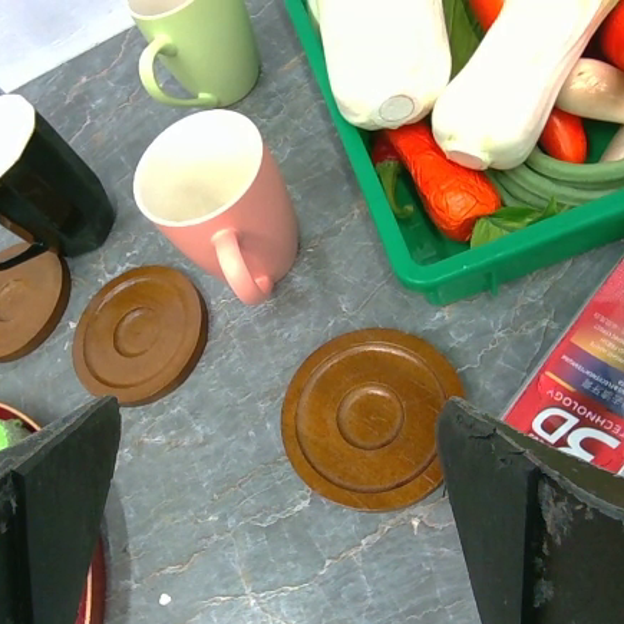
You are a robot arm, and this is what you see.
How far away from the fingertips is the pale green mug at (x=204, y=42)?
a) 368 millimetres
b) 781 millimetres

a

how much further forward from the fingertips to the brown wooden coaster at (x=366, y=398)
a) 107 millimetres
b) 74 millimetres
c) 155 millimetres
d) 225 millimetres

a

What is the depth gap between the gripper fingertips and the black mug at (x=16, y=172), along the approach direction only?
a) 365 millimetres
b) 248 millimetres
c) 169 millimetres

b

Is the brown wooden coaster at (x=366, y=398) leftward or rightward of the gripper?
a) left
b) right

b

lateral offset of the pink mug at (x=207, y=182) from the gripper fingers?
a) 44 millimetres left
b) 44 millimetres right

a

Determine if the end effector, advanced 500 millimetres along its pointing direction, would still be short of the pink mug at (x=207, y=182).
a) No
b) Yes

a

